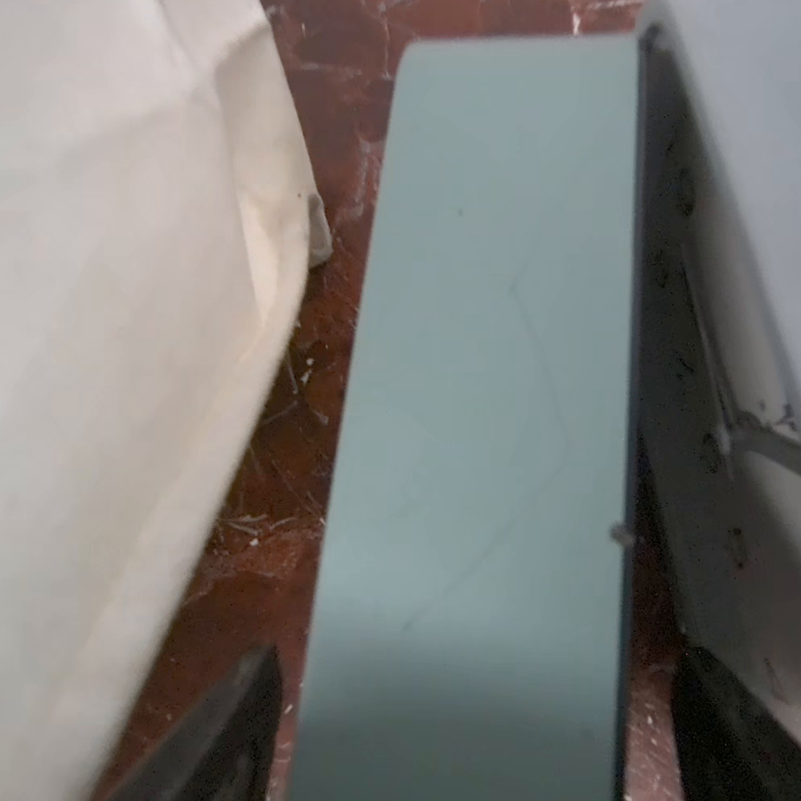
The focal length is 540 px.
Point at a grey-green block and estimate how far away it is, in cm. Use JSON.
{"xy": [487, 292], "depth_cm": 8.4}
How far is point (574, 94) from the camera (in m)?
0.091
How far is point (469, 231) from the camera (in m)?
0.088
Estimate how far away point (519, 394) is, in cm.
7.8
